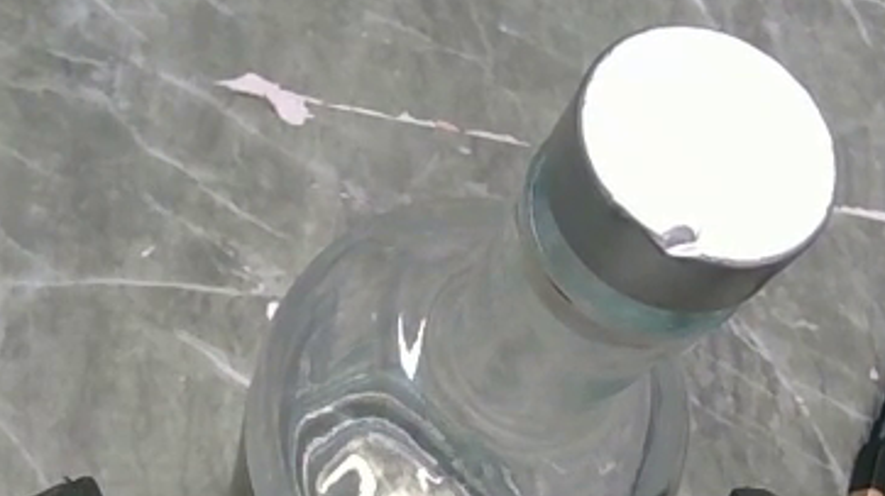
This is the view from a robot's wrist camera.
The silver cap width?
1.3 inches
Can you tell how far the silver cap is from the camera?
4.7 inches
